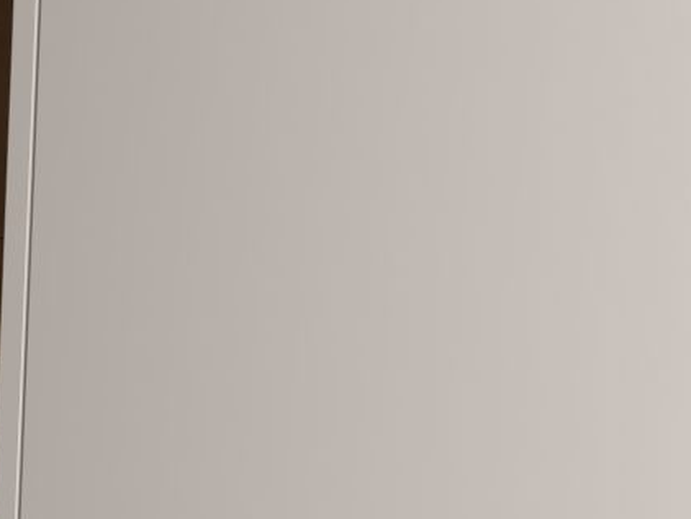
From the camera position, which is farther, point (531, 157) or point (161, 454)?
point (161, 454)

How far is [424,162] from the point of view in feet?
3.11

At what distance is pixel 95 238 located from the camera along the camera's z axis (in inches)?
39.5

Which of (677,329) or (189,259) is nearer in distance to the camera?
(677,329)

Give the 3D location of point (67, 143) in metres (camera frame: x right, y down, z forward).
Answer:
(-0.19, -0.08, 1.00)

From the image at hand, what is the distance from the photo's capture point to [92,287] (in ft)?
3.30

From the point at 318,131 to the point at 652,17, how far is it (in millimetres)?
220

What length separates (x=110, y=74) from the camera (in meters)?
0.99

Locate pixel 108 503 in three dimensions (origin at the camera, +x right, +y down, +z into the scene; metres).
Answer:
(-0.16, 0.17, 1.01)

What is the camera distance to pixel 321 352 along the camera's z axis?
0.97 meters

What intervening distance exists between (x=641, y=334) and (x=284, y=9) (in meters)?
0.31

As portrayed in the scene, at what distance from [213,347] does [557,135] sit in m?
0.27

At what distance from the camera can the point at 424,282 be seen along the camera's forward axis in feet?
3.12

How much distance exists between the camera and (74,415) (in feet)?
3.33

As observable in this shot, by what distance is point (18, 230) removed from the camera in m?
1.02

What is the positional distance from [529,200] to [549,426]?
0.47 feet

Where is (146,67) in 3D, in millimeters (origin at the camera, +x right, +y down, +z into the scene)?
(-136, -132, 987)

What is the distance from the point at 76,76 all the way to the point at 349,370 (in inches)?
10.9

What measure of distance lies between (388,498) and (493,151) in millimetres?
235

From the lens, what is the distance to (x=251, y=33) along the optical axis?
968 mm
